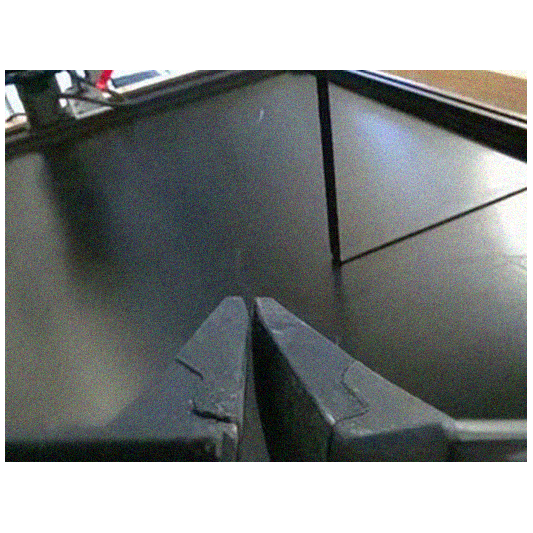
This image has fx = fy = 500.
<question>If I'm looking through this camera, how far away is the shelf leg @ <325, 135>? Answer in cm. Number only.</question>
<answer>29.0</answer>
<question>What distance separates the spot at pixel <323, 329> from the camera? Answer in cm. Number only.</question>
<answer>28.6</answer>
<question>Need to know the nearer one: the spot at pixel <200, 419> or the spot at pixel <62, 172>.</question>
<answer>spot at pixel <200, 419></answer>
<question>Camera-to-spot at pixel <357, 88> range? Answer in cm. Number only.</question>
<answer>59.9</answer>
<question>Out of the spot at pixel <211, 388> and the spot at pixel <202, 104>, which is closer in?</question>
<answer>spot at pixel <211, 388></answer>
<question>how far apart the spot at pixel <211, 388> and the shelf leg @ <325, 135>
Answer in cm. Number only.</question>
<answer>24.5</answer>
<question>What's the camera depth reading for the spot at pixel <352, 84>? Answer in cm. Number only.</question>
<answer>60.4</answer>
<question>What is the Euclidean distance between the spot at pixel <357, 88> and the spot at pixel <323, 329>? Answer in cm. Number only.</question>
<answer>40.4</answer>
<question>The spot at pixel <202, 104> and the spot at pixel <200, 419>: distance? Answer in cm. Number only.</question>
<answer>65.4</answer>
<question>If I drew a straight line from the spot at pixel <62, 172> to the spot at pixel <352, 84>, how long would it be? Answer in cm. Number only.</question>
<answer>35.7</answer>
